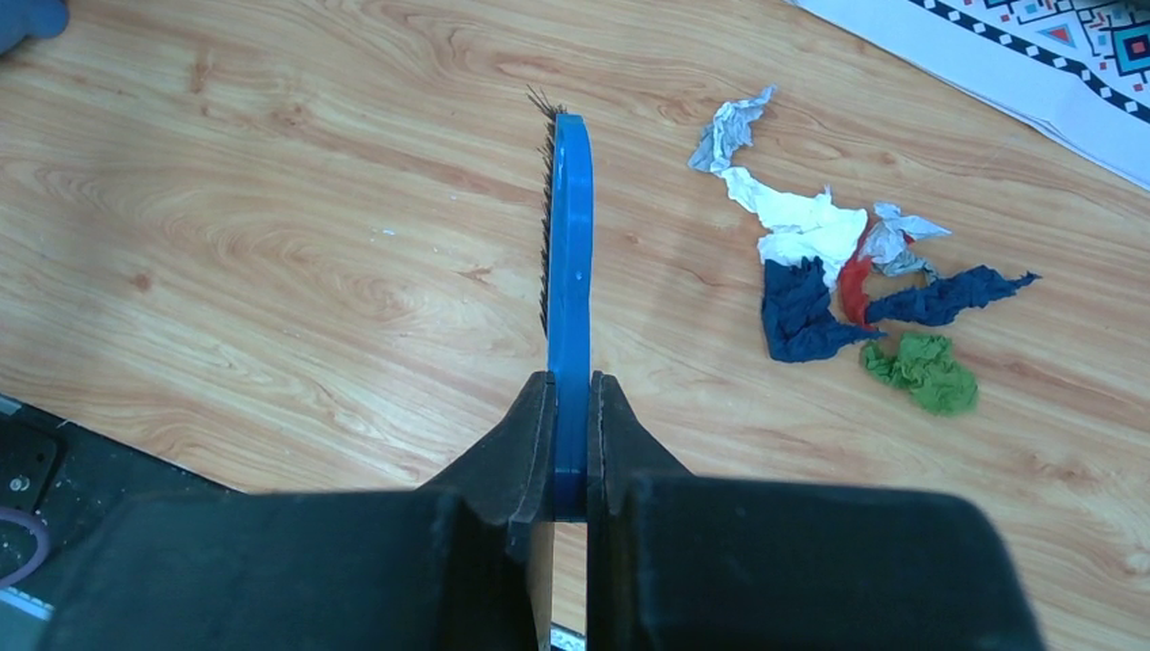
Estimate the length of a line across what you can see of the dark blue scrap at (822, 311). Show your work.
Actual size ≈ 6.3 cm
Edge pixels: (819, 259), (825, 358)
Size in the image = √((825 - 819)² + (358 - 259)²) = 99 px
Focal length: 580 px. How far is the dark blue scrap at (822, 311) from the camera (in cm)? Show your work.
Depth = focal length × actual size / size in the image = 580 × 6.3 / 99 = 36.9 cm
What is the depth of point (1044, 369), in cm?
36.9
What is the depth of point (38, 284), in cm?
44.9
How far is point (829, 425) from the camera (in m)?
0.378
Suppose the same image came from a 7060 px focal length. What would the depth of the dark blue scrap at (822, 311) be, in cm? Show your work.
Depth = focal length × actual size / size in the image = 7060 × 6.3 / 99 = 449.3 cm
